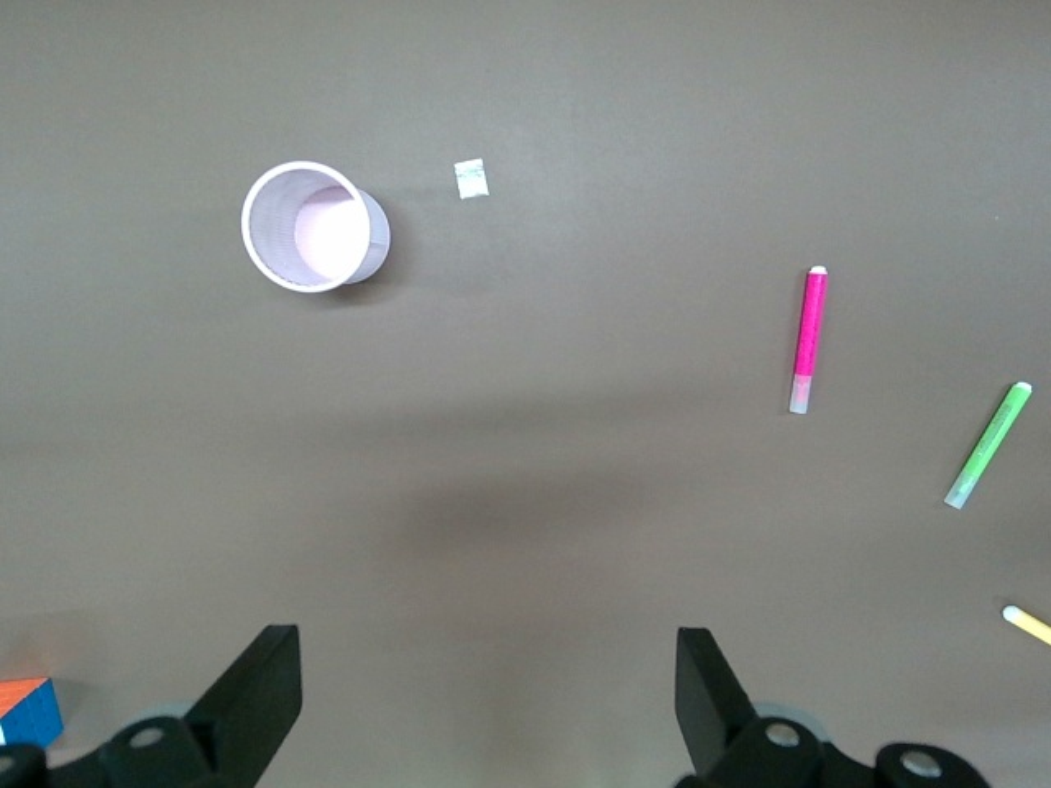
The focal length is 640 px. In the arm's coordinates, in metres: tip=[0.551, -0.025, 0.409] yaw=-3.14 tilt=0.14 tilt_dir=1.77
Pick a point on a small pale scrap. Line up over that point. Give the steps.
Small pale scrap: pixel (472, 181)
Where the gripper would land: (505, 370)
Error right in the image ≈ -0.024 m
Error up in the image ≈ 0.159 m
Image right, in the arm's axes = (cos(yaw), sin(yaw)) = (cos(-3.14), sin(-3.14)) = (-1.000, -0.002)
Image up, in the arm's axes = (-sin(yaw), cos(yaw)) = (0.002, -1.000)
Move = error right × image right + error up × image up = -0.024 × (-1.000, -0.002) + 0.159 × (0.002, -1.000) = (0.024, -0.159) m
New position = tip + move = (0.551, -0.025) + (0.024, -0.159) = (0.575, -0.184) m
Length of the move = √(0.024² + (-0.159)²) = 0.161 m
Lined up before moving (within 0.02 m)? 0.161 ≥ 0.02, so no
